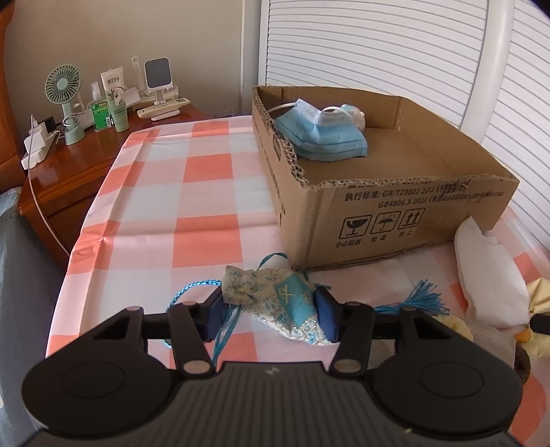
The camera is separated from the cardboard box at (378, 213) by 15.5 centimetres.
Relative to the camera, the nightstand at (69, 165) sits at a depth of 40.3 centimetres.
Weighing the blue floral sachet pouch at (275, 296) against pixel (112, 99) for camera distance, the nearer is the blue floral sachet pouch at (275, 296).
The distance between the lens and pixel (84, 122) is 50.8 centimetres.
